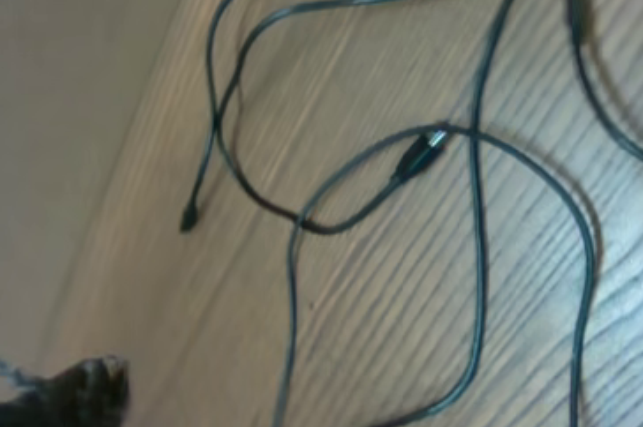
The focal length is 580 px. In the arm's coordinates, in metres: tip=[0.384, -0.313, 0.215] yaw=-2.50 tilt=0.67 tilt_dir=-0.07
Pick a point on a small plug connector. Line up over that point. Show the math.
Small plug connector: pixel (428, 147)
Going straight down, the gripper lands at: (627, 249)
Offset right in the picture ~ -0.113 m
Offset up in the picture ~ 0.053 m
Picture right, in the arm's axes = (cos(yaw), sin(yaw)) = (cos(-2.50), sin(-2.50)) = (-0.801, -0.598)
Picture up, in the arm's axes = (-sin(yaw), cos(yaw)) = (0.598, -0.801)
Move = offset right * picture right + offset up * picture up = -0.113 * (-0.801, -0.598) + 0.053 * (0.598, -0.801) = (0.122, 0.025) m
Target = tip + move = (0.384, -0.313) + (0.122, 0.025) = (0.506, -0.288) m
Distance to move = sqrt(0.122**2 + 0.025**2) = 0.125 m
Lined up already (within 0.02 m)? 0.125 >= 0.02, so no
